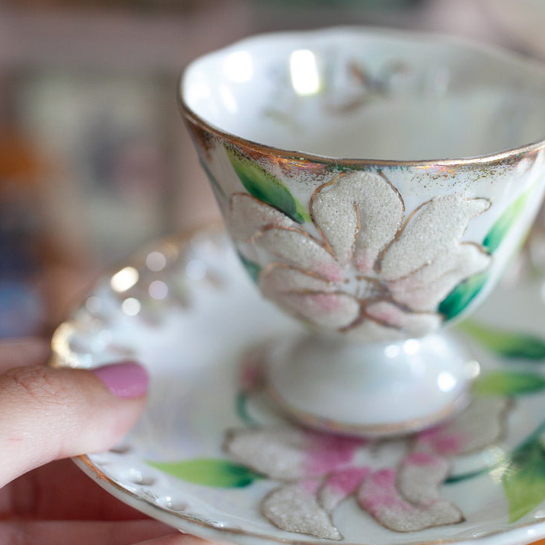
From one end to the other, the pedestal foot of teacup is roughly 1.7 inches.
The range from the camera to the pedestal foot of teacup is 9.7 inches.
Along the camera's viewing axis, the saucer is 8.7 inches out.
